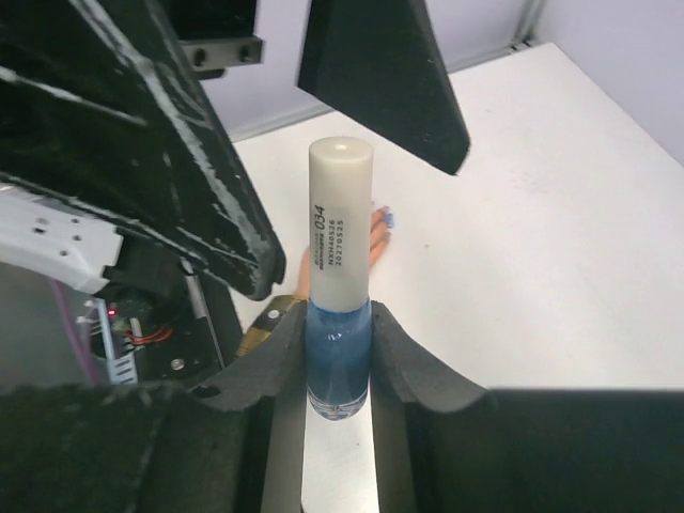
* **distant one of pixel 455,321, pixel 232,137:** Pixel 232,137
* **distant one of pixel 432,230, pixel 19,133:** Pixel 432,230
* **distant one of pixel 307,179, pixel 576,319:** Pixel 307,179
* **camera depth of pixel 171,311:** 519 mm
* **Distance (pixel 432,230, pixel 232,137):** 372 mm
